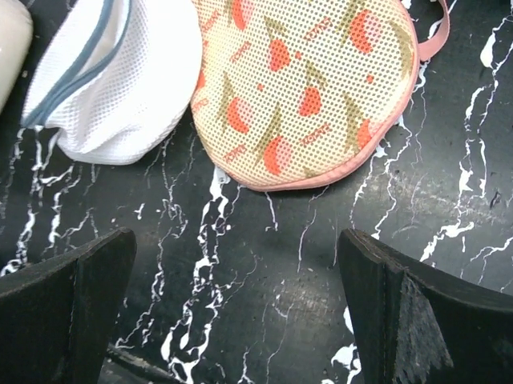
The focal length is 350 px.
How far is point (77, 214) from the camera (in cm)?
35.2
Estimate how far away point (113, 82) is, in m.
0.273
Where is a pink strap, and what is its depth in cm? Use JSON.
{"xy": [430, 47], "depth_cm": 27.2}
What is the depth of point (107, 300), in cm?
11.9
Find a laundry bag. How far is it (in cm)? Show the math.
Position in the image: (312, 60)
Endpoints: (193, 95), (409, 95)
Size in pixels = 409 - 193 = 216 px
Actual size ≈ 16.3 cm
Depth = focal length * actual size / size in pixels = 350 * 16.3 / 216 = 26.4 cm
